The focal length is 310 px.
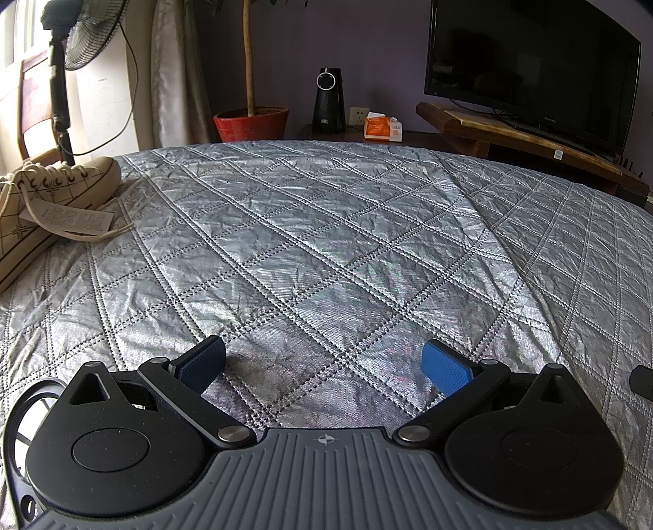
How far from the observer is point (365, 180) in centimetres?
34.6

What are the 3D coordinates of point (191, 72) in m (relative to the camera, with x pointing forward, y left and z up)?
(0.830, 0.474, 0.711)

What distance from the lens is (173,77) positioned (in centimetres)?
79.6

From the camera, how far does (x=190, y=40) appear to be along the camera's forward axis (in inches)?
30.22

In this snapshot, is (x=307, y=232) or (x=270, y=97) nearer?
(x=307, y=232)

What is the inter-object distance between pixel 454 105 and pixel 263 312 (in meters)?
1.289

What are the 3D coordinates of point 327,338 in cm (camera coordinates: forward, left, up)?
(16.6, -0.1, -3.6)

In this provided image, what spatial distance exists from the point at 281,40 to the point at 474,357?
1354 millimetres

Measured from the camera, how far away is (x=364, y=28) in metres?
0.964

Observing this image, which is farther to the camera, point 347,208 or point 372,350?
point 347,208

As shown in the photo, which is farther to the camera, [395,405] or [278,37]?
[278,37]

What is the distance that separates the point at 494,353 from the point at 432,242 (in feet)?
0.379

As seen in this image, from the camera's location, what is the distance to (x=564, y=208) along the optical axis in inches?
13.12

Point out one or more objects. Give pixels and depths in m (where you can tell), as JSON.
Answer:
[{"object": "cream canvas shoe", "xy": [75, 195], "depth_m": 0.260}, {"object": "fan", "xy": [78, 36]}, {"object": "orange tissue box", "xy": [381, 129], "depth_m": 0.973}, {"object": "red plant pot", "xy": [251, 122], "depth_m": 0.844}, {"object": "black speaker", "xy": [329, 102], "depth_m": 0.976}]

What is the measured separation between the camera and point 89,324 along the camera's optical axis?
0.161 meters

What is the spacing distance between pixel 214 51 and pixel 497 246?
1.300 m

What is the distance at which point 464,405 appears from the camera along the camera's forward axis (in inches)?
2.71

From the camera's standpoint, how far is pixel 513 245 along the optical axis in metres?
0.247
